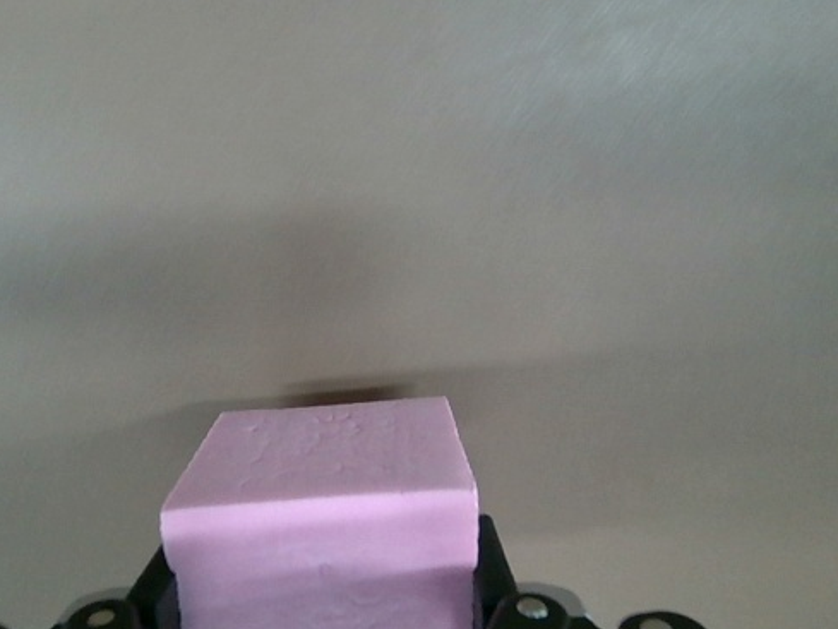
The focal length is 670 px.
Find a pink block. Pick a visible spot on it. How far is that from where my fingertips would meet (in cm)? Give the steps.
Where the fingertips would meet: at (334, 544), depth ~ 16.4 cm
Pink block: at (317, 527), depth ~ 12.3 cm
Ahead = object depth - fingertip depth = 12.3 - 16.4 = -4.1 cm
Right of the fingertips ~ 0.0 cm
Down from the fingertips ~ -1.8 cm
Straight-line distance = sqrt(ahead**2 + right**2 + down**2) = sqrt((-4.1)**2 + 0.0**2 + (-1.8)**2) = 4.5 cm
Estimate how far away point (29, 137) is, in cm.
18.8
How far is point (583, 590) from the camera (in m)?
0.23
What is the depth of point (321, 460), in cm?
14.0
